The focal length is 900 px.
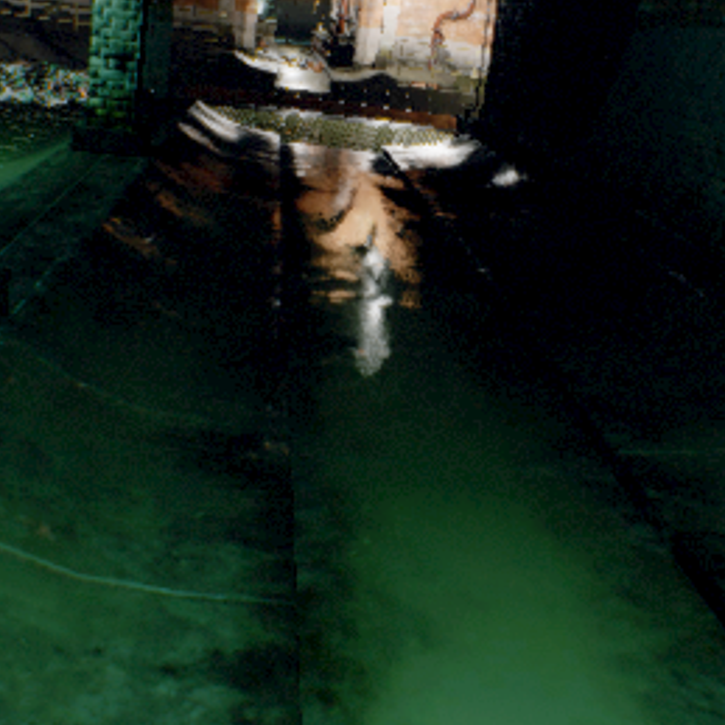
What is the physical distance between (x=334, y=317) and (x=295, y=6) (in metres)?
52.8

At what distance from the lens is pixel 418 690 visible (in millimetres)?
3103

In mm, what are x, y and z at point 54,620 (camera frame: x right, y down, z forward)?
(-906, 733, 2887)

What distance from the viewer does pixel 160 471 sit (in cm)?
381

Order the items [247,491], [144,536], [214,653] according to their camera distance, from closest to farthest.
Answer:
[214,653]
[144,536]
[247,491]

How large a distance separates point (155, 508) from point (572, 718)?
5.42 feet

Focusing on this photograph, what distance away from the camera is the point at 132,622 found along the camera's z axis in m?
2.98

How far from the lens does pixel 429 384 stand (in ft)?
17.8

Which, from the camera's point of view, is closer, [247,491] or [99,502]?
[99,502]

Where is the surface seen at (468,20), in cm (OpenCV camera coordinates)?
(339, -1089, 2687)

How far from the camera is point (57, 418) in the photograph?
3827 millimetres

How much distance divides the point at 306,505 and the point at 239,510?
44cm

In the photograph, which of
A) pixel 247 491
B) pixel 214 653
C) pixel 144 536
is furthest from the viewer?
pixel 247 491

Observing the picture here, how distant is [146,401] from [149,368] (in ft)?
1.25

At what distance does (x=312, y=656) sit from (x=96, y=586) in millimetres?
741

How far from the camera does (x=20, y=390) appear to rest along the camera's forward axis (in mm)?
3812

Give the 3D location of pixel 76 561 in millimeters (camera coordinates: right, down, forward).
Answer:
(-929, 620, 3157)

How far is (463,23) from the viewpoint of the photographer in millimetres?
26896

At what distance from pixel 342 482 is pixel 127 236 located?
283cm

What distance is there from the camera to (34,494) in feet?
11.0

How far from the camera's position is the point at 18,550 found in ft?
10.0

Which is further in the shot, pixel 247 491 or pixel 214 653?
pixel 247 491
